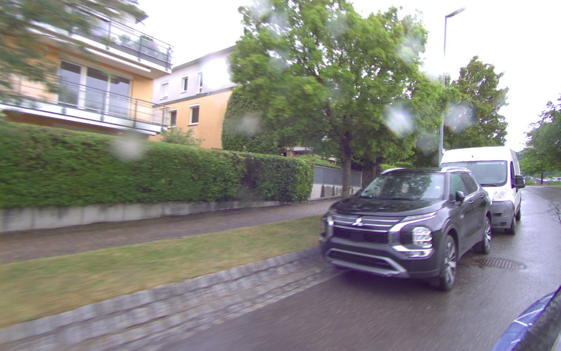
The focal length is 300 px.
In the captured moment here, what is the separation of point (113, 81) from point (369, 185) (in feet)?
14.9

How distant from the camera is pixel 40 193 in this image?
683 cm

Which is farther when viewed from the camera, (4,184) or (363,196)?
(4,184)

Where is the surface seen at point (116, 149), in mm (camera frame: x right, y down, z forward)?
(-4205, -646, 7732)

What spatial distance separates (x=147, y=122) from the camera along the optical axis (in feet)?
50.9

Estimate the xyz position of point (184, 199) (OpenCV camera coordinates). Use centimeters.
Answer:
(-306, 73, 962)

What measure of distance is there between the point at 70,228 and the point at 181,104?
1632cm

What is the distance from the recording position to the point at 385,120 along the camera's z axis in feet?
21.4

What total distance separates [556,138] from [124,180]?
40.0m

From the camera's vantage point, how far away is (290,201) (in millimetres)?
13649

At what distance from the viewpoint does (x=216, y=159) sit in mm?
10067

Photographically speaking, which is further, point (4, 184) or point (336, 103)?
point (4, 184)

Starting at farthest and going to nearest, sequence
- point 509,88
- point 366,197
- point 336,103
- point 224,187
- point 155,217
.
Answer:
1. point 509,88
2. point 224,187
3. point 155,217
4. point 336,103
5. point 366,197

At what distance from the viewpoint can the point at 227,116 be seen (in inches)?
676

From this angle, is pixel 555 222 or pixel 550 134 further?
pixel 550 134

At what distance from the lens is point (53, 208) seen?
23.7 ft

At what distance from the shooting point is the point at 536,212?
12.2 m

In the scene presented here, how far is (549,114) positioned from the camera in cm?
3191

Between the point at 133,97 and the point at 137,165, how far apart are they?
21.3ft

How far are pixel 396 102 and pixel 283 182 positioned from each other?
6.85 meters

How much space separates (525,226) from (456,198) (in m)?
6.53

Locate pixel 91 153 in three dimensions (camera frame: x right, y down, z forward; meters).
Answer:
(-4.65, -0.51, 7.44)

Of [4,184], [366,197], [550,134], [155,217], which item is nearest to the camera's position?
[366,197]
